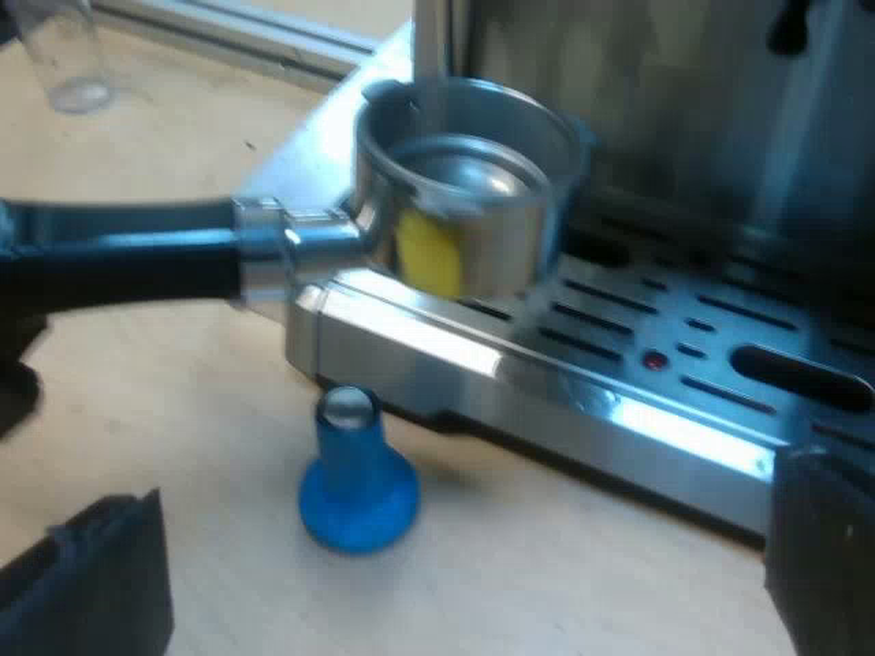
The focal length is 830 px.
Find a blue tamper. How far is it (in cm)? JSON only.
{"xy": [354, 480], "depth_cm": 32.2}
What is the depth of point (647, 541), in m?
0.348
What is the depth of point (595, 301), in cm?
36.0
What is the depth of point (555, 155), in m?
0.229
